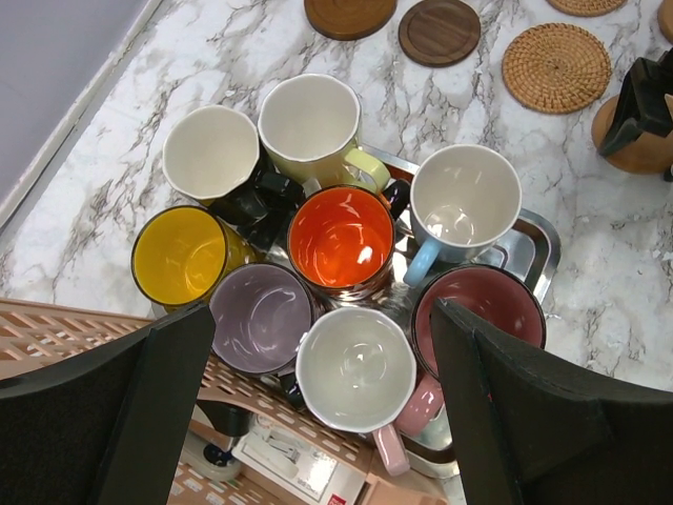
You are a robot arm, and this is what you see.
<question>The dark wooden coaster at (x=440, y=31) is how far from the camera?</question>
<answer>About 45.5 cm.</answer>
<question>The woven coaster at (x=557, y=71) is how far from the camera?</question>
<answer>About 42.7 cm.</answer>
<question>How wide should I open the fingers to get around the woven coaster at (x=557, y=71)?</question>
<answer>About 10.7 cm.</answer>
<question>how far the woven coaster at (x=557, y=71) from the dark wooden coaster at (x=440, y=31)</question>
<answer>About 13.3 cm.</answer>
